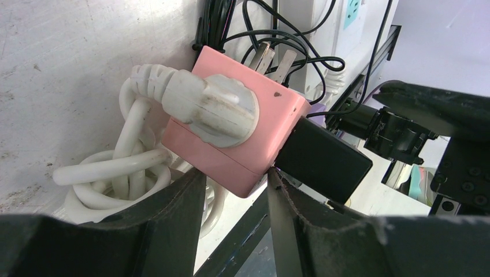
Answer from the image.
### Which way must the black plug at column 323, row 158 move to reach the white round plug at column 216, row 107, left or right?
left

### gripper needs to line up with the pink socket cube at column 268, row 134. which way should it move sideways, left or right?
right

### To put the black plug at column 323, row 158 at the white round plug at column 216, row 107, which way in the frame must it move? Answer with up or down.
up

